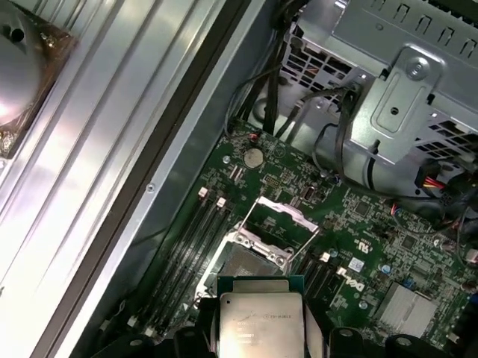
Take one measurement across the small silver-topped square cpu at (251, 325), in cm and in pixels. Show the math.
Real size ~ 4.2 cm
Edges: (219, 325), (303, 325)
Size in the image = 303 - 219 = 84 px
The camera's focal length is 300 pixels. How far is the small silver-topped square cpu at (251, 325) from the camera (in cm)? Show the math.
Depth = focal length * real size / size in the image = 300 * 4.2 / 84 = 15.0 cm
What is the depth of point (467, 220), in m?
0.290
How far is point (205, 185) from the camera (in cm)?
30.7
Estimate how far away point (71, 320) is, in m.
0.158
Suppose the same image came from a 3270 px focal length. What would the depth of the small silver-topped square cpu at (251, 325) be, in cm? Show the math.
Depth = focal length * real size / size in the image = 3270 * 4.2 / 84 = 163.5 cm
